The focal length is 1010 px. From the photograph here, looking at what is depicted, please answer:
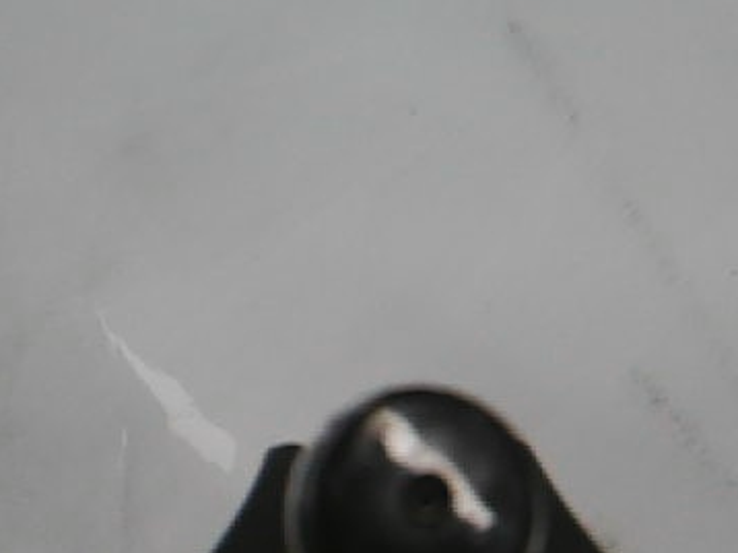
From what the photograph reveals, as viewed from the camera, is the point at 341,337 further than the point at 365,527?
Yes

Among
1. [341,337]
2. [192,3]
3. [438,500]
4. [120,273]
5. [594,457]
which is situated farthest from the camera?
[192,3]

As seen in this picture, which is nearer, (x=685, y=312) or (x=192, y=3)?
(x=685, y=312)

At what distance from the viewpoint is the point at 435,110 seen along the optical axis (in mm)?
228

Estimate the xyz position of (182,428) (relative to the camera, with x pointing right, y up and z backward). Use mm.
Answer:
(-41, -33, -222)

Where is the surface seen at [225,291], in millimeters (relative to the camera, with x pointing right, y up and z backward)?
(-33, -3, -231)

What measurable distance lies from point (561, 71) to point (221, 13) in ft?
0.302

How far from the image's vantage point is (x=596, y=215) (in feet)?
0.676

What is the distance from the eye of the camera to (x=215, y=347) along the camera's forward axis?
0.744 ft

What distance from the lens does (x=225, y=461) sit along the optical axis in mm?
216

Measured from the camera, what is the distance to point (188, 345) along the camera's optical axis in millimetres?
229

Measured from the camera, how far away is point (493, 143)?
22.0cm

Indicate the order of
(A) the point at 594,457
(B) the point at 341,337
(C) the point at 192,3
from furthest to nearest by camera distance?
1. (C) the point at 192,3
2. (B) the point at 341,337
3. (A) the point at 594,457

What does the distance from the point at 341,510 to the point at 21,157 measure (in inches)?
8.48

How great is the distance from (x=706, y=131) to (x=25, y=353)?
162 millimetres

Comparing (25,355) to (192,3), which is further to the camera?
(192,3)

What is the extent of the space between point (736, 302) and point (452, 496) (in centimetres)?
13.3

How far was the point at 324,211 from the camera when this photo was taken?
0.229 m

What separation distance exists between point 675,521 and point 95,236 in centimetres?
14.9

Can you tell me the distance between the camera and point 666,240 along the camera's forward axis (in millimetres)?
199

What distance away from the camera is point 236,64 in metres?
0.252

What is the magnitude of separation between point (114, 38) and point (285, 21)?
0.050 m

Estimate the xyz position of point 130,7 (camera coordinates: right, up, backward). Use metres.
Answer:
(-0.064, 0.072, -0.270)
